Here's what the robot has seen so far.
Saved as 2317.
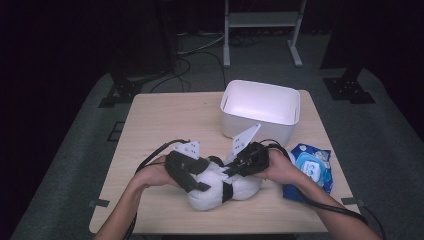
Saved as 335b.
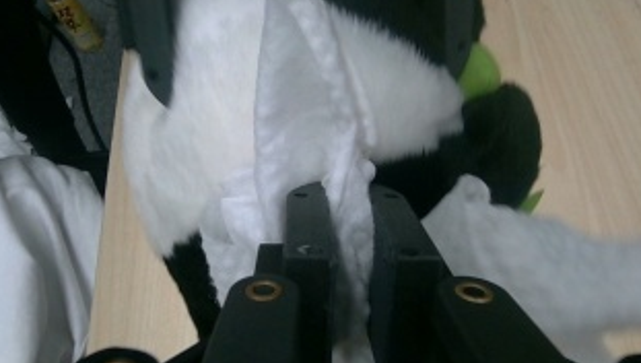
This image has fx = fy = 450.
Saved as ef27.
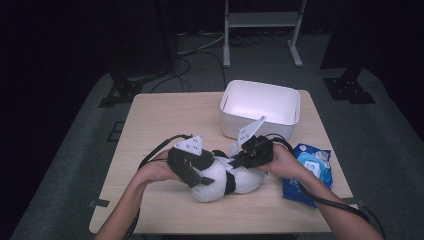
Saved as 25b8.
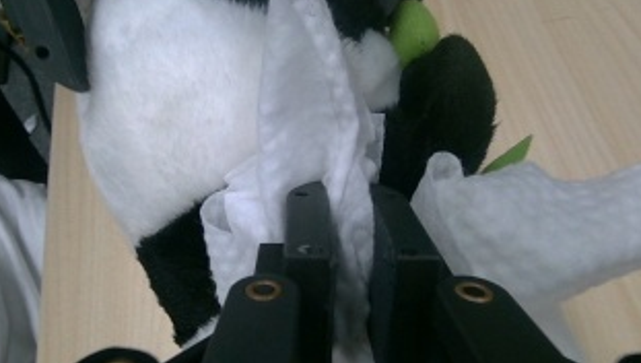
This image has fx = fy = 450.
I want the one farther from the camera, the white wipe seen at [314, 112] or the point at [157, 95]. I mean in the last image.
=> The point at [157, 95].
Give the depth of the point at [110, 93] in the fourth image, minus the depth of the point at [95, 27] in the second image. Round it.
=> -40 in.
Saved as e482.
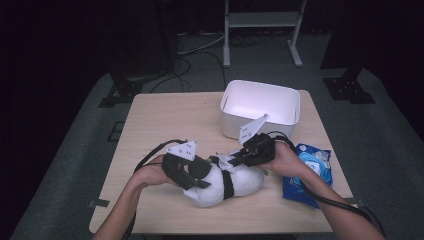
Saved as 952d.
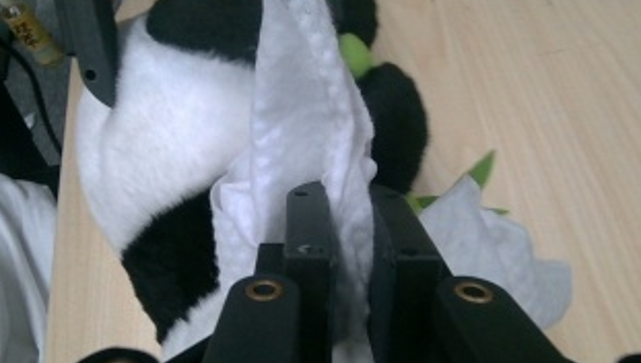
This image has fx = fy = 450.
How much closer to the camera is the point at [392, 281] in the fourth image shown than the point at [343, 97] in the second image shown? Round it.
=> 1 in.
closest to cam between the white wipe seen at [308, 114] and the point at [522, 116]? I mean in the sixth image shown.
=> The white wipe seen at [308, 114].
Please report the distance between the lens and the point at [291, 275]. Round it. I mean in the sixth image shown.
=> About 3 in.
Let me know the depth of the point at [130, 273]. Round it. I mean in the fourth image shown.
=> About 9 in.
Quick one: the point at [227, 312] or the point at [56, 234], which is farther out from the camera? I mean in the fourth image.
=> The point at [56, 234].
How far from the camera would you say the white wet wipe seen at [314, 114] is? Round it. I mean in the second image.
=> About 4 in.
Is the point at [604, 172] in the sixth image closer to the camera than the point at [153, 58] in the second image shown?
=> No.
